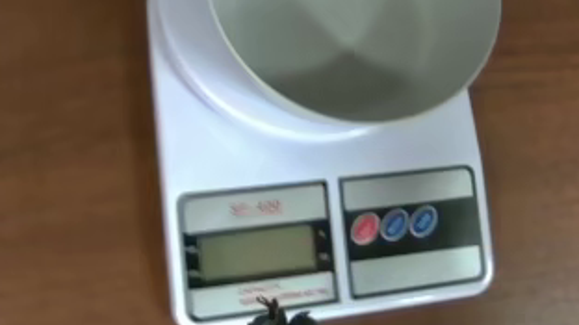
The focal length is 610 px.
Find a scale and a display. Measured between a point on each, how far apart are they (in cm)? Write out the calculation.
Scale: pixel (325, 214), depth ≈ 27.8 cm
Display: pixel (268, 251), depth ≈ 27.1 cm
Gap in the image plane ≈ 3.1 cm
Depth gap = 27.8 - 27.1 = 0.7 cm
Straight-line distance = √(gap in the image plane² + depth gap²) = √(3.1² + 0.7²) = 3.2 cm
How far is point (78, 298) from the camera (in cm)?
26.9
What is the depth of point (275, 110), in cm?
26.2
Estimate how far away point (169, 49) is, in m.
0.266
